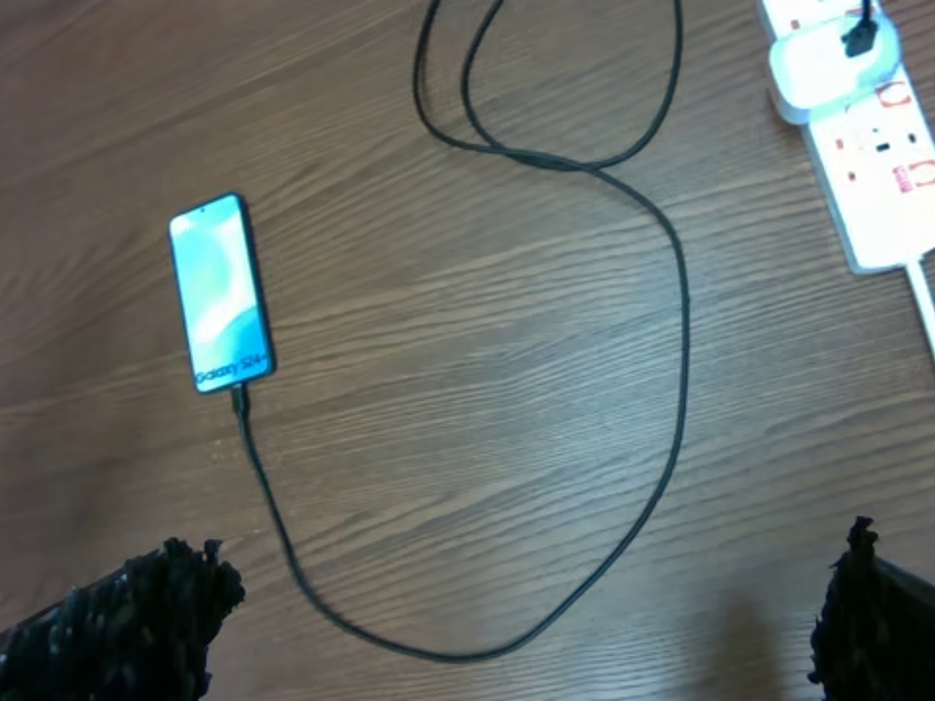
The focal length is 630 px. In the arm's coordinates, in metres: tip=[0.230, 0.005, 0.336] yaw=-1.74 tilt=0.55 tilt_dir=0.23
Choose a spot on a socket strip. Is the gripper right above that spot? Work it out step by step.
Socket strip: at (879, 166)
Spot straight below the gripper: (646, 437)
Error right in the image ≈ 0.144 m
Error up in the image ≈ 0.170 m
Image right, in the arm's axes = (cos(yaw), sin(yaw)) = (cos(-1.74), sin(-1.74)) = (-0.168, -0.986)
Image up, in the arm's axes = (-sin(yaw), cos(yaw)) = (0.986, -0.168)
Move = error right · image right + error up · image up = 0.144 · (-0.168, -0.986) + 0.170 · (0.986, -0.168) = (0.143, -0.171) m
Target = tip + move = (0.230, 0.005) + (0.143, -0.171) = (0.373, -0.166) m
Distance to move = √(0.143² + (-0.171)²) = 0.223 m
Lined up (within 0.02 m)? 0.223 ≥ 0.02, so no
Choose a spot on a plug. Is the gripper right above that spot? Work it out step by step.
Plug: at (836, 59)
Spot straight below the gripper: (646, 437)
Error right in the image ≈ 0.115 m
Error up in the image ≈ 0.226 m
Image right, in the arm's axes = (cos(yaw), sin(yaw)) = (cos(-1.74), sin(-1.74)) = (-0.168, -0.986)
Image up, in the arm's axes = (-sin(yaw), cos(yaw)) = (0.986, -0.168)
Move = error right · image right + error up · image up = 0.115 · (-0.168, -0.986) + 0.226 · (0.986, -0.168) = (0.204, -0.151) m
Target = tip + move = (0.230, 0.005) + (0.204, -0.151) = (0.434, -0.146) m
Distance to move = √(0.204² + (-0.151)²) = 0.254 m
Lined up (within 0.02 m)? 0.254 ≥ 0.02, so no
